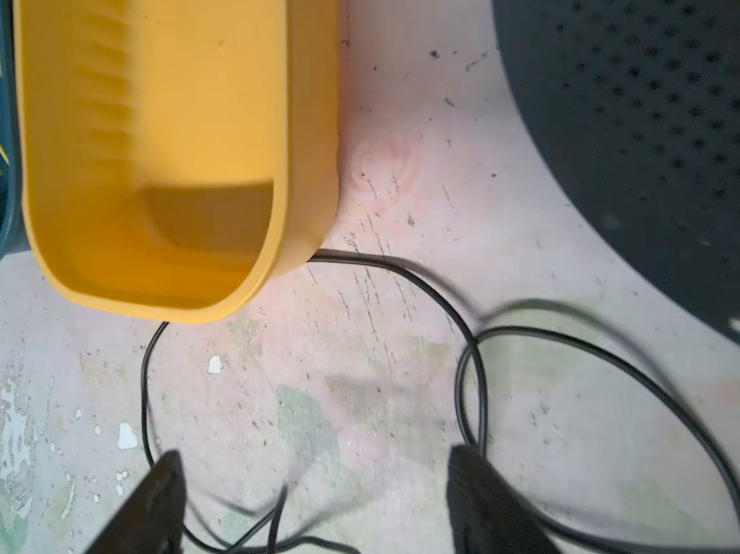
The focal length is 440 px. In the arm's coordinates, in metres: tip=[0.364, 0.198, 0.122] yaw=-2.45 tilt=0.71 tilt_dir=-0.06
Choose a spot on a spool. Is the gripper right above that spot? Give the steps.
Spool: at (724, 80)
Going straight down, the gripper lands at: (442, 345)
Error right in the image ≈ 0.075 m
Error up in the image ≈ 0.077 m
Image right, in the arm's axes = (cos(yaw), sin(yaw)) = (cos(-2.45), sin(-2.45)) = (-0.770, -0.638)
Image up, in the arm's axes = (-sin(yaw), cos(yaw)) = (0.638, -0.770)
Move = error right × image right + error up × image up = 0.075 × (-0.770, -0.638) + 0.077 × (0.638, -0.770) = (-0.009, -0.107) m
New position = tip + move = (0.364, 0.198) + (-0.009, -0.107) = (0.355, 0.091) m
Length of the move = √((-0.009)² + (-0.107)²) = 0.107 m
Lined up (within 0.02 m)? 0.107 ≥ 0.02, so no
